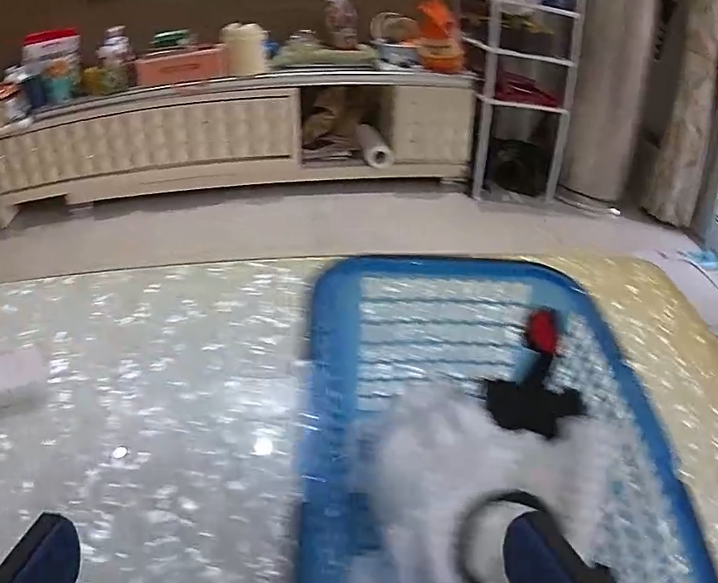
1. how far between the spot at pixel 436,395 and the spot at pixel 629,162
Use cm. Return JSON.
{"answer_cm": 182.0}
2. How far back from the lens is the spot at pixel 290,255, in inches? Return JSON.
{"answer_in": 54.4}
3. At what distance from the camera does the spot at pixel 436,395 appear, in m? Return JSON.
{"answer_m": 0.333}
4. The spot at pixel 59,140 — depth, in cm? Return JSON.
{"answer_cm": 142.4}
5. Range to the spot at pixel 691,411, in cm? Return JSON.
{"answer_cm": 40.6}
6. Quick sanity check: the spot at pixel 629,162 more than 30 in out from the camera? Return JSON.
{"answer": true}
